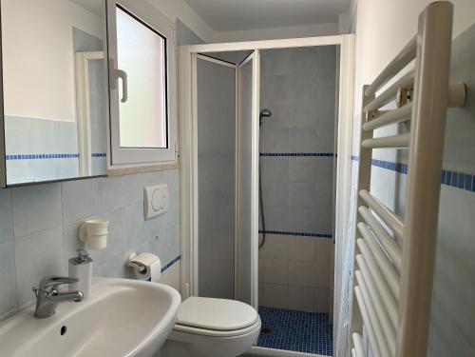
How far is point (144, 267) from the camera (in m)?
1.755
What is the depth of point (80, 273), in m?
1.276
